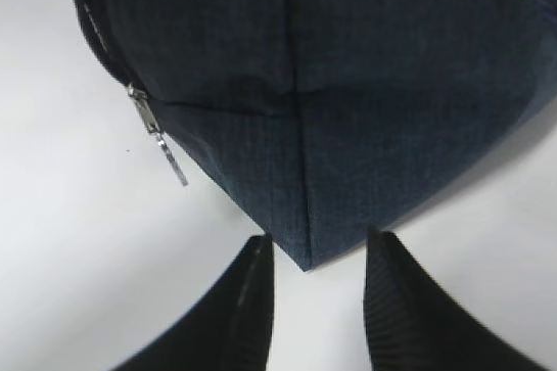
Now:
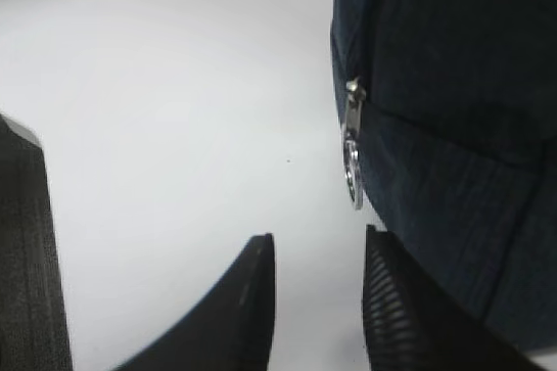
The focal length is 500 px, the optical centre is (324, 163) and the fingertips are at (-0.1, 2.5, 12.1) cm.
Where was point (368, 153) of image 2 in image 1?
[178, 136]
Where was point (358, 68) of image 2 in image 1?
[127, 76]
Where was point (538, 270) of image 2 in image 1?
[330, 187]
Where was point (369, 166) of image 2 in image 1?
[186, 146]
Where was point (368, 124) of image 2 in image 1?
[162, 115]
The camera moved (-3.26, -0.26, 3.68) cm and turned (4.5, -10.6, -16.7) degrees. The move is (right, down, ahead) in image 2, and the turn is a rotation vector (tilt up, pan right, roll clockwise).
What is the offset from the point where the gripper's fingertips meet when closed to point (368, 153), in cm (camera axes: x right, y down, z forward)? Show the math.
Match in image 1: (178, 136)
Lens distortion: small
Corrected for the turn = (178, 136) rotated by (-4.5, 10.6, 16.7) degrees = (281, 149)
Disparity in x = 281 − 368 = -87 px
Pixels from centre = 281 − 324 = -43 px
Depth = (focal length × move right − pixels from centre × move ahead) / disparity = (500 × (-3.26) − (-43) × 3.68) / (-87) = (-1630 − (-158.24)) / (-87) = -1471.76 / (-87) = 16.9 cm
Right of the camera = (x − centre x) × depth / focal length = (368 − 324) × 16.9 / 500 = 1.5 cm
Down from the camera = (y − centre y) × depth / focal length = (153 − 163) × 16.9 / 500 = -0.3 cm
From the fingertips = (right, down, depth) − fingertips = (1.5, -0.3, 16.9) − (-0.1, 2.5, 12.1) = (1.6, -2.8, 4.8) cm
Between the fingers? no
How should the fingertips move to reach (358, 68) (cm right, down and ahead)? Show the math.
Match in image 1: (127, 76)
Lens distortion: small
Corrected for the turn = (127, 76) rotated by (-4.5, 10.6, 16.7) degrees = (254, 82)
Disparity in x = 254 − 358 = -104 px
Pixels from centre = 254 − 324 = -70 px
Depth = (focal length × move right − pixels from centre × move ahead) / disparity = (500 × (-3.26) − (-70) × 3.68) / (-104) = (-1630 − (-257.6)) / (-104) = -1372.4 / (-104) = 13.2 cm
Right of the camera = (x − centre x) × depth / focal length = (358 − 324) × 13.2 / 500 = 0.9 cm
Down from the camera = (y − centre y) × depth / focal length = (68 − 163) × 13.2 / 500 = -2.5 cm
From the fingertips = (right, down, depth) − fingertips = (0.9, -2.5, 13.2) − (-0.1, 2.5, 12.1) = (1.0, -5.0, 1.1) cm
Between the fingers? no
